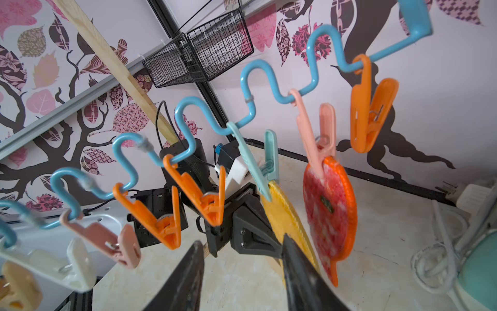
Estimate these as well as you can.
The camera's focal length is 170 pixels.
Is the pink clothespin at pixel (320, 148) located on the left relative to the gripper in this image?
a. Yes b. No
b
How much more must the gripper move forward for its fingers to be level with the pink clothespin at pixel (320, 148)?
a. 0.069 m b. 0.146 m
a
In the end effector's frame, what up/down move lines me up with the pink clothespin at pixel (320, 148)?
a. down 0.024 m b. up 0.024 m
b
